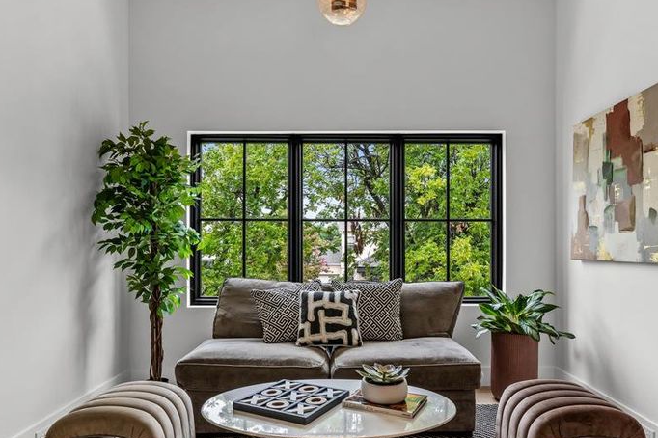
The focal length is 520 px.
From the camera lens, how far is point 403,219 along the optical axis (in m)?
4.18

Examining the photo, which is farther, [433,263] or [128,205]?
[433,263]

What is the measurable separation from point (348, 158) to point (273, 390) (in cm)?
235

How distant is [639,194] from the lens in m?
2.87

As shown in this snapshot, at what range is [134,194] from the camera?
3428 mm

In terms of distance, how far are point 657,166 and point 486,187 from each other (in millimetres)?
1551

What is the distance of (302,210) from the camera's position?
13.8 feet

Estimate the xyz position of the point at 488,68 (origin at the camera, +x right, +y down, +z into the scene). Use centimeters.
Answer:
(126, -119, 414)

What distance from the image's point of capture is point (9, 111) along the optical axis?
2720mm

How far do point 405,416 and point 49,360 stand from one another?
7.10ft

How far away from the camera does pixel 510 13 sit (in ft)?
13.6

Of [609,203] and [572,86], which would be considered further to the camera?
[572,86]

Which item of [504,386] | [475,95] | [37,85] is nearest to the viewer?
[37,85]

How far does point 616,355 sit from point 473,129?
1942 millimetres

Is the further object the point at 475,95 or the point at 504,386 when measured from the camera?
the point at 475,95

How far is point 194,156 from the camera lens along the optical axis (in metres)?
4.28

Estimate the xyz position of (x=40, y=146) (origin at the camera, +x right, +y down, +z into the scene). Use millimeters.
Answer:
(-1612, -403, 2995)

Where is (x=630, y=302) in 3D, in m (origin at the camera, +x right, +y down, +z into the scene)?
(1.80, 0.50, 3.04)

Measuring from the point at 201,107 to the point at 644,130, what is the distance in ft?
10.1

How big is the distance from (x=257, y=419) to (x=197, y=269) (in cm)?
238

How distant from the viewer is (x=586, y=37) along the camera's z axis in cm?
367

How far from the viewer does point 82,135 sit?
3.49 metres

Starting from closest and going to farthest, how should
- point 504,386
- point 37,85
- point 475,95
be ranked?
point 37,85
point 504,386
point 475,95
